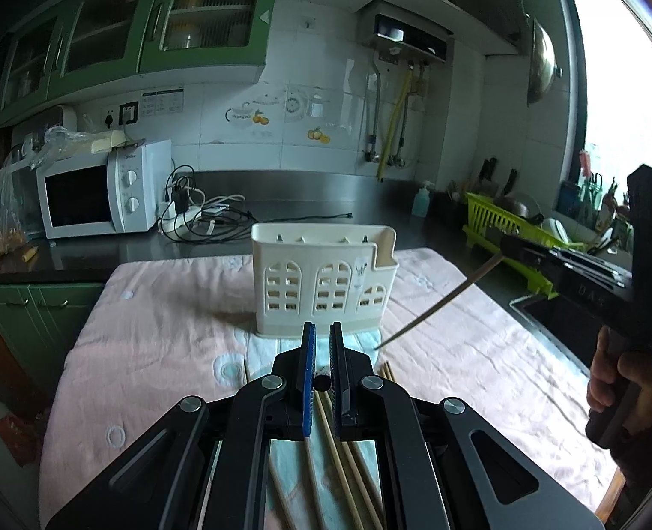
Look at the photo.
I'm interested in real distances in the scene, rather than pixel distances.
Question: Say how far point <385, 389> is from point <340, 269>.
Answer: 25.2 centimetres

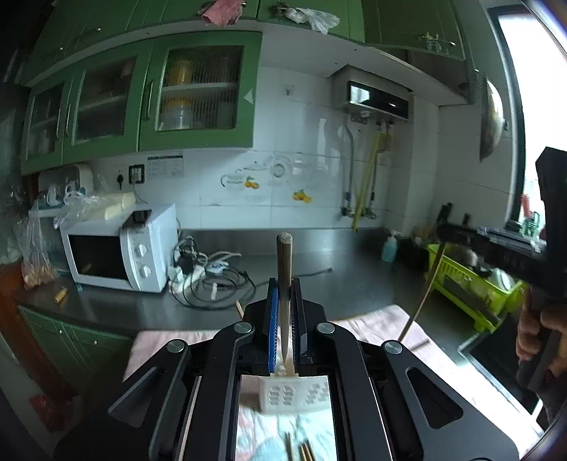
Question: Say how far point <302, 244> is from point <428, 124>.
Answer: 95.4 centimetres

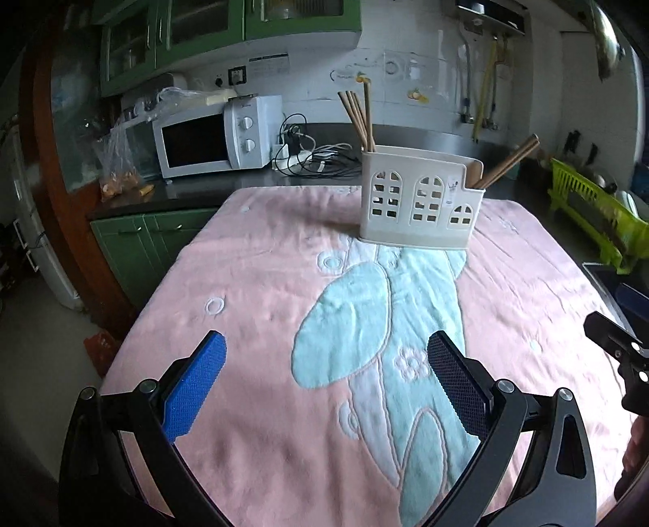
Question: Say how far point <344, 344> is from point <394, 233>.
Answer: 20.2 centimetres

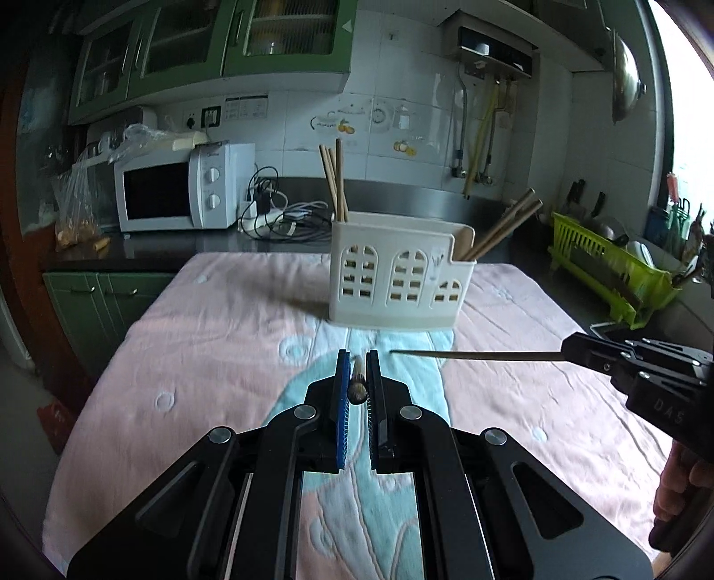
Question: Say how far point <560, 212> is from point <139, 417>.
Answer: 145.5 centimetres

